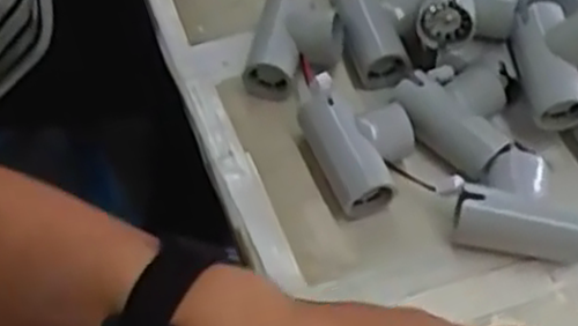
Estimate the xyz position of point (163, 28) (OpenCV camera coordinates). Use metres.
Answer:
(-0.091, -0.098, 0.626)

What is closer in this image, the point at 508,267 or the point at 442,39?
the point at 508,267

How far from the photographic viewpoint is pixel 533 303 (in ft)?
1.583

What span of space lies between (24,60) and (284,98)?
0.352 m

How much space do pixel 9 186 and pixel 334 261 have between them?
18.9cm

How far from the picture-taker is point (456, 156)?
1.714ft

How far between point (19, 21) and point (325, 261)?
1.550ft

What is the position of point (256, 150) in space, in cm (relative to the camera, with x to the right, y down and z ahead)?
(-2.1, -0.8, 56.3)

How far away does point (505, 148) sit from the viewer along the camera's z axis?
1.700 ft

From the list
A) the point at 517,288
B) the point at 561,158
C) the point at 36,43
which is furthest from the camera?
the point at 36,43

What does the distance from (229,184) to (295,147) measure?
53 millimetres

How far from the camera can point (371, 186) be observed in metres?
0.496

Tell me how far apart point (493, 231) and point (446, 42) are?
0.133 m

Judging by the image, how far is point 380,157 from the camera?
503 mm

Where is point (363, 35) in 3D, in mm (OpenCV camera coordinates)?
(49, -85, 580)

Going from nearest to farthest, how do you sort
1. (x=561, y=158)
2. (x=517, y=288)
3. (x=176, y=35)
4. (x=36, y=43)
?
(x=517, y=288) → (x=561, y=158) → (x=176, y=35) → (x=36, y=43)

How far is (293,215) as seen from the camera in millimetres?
537

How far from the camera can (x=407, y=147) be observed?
1.751 ft

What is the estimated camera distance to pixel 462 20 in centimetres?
53.9

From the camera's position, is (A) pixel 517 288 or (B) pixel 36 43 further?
(B) pixel 36 43

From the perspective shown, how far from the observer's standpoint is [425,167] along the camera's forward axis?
0.538 meters

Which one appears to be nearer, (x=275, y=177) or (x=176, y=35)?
(x=275, y=177)

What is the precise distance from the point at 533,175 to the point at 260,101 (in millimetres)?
178
